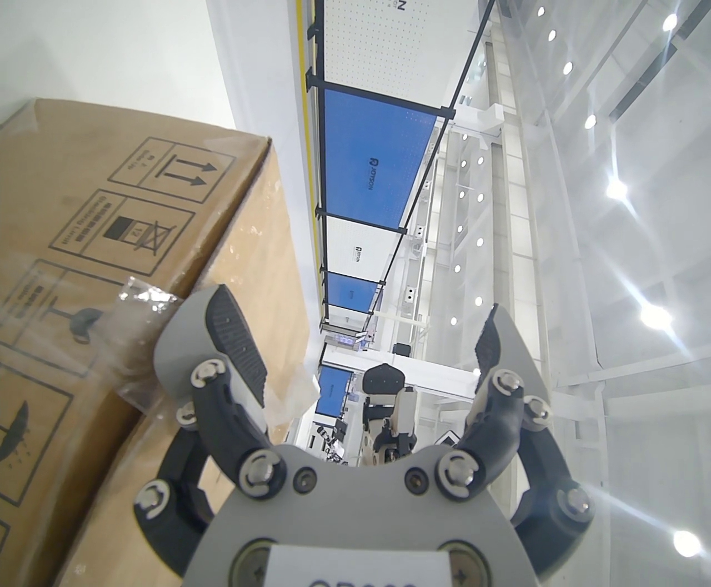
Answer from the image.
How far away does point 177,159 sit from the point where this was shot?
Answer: Seen from the camera, point 177,159 lies at a depth of 0.4 ft.
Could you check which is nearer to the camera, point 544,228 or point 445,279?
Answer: Between point 544,228 and point 445,279, the one closer to the camera is point 544,228.
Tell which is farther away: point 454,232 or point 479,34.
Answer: From the camera's viewpoint, the farther of point 454,232 and point 479,34 is point 454,232.
